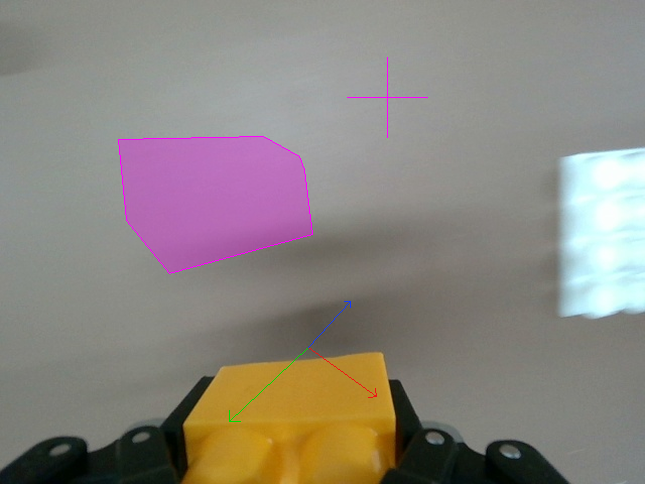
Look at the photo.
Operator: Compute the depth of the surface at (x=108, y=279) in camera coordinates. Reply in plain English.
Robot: 0.285 meters from the camera.
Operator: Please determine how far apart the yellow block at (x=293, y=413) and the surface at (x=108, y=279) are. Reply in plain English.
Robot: I'd say 0.227 meters.
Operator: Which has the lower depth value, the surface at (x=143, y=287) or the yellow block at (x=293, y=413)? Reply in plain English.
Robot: Pretty sure it's the yellow block at (x=293, y=413).
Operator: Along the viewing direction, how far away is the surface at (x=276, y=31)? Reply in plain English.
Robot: It's about 0.264 meters away.
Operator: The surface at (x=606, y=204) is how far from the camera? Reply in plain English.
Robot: 0.297 meters or so.
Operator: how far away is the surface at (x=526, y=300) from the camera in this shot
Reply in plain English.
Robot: Approximately 0.312 meters.
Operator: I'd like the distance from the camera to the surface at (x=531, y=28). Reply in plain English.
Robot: About 0.275 meters from the camera.
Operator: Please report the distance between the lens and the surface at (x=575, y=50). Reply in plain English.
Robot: 0.280 meters from the camera.
